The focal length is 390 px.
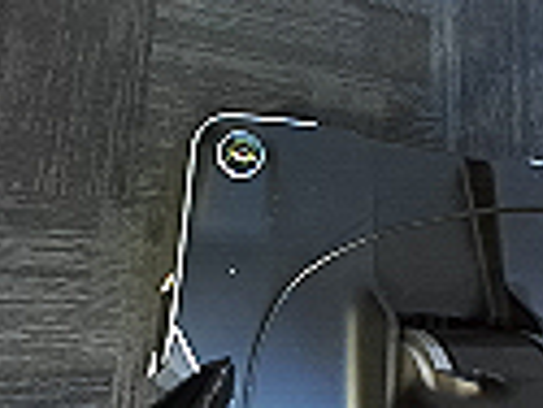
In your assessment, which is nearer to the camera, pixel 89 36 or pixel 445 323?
pixel 445 323

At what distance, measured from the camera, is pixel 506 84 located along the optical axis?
3.037ft

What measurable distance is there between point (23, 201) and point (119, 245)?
0.162m

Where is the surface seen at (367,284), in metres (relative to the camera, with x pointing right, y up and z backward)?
(0.112, -0.095, -0.452)

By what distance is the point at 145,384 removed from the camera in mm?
645

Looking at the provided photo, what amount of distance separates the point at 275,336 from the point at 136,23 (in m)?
0.615

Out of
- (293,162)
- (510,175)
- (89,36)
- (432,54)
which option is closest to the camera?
(293,162)

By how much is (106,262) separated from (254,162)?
360 millimetres

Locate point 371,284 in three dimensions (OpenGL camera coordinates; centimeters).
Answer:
(11.8, -9.5, -45.3)

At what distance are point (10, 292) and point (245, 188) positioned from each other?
0.444 meters

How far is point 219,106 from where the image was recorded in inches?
29.15

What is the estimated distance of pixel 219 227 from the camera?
42.8cm

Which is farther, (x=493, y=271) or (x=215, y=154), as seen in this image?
(x=493, y=271)

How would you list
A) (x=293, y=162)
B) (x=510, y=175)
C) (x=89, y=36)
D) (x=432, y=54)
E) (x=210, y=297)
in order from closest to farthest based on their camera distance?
(x=210, y=297) < (x=293, y=162) < (x=510, y=175) < (x=89, y=36) < (x=432, y=54)

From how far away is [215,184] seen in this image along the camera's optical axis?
0.437 metres

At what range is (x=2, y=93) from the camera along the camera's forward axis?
651 mm

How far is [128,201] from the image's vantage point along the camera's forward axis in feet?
2.221

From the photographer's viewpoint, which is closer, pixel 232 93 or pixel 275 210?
pixel 275 210

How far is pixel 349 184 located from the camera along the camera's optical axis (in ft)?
1.587

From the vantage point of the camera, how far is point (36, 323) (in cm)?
61.9

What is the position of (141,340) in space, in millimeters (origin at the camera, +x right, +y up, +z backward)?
(-219, -230, -653)

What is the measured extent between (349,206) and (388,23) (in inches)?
22.77

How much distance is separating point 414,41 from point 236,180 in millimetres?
653
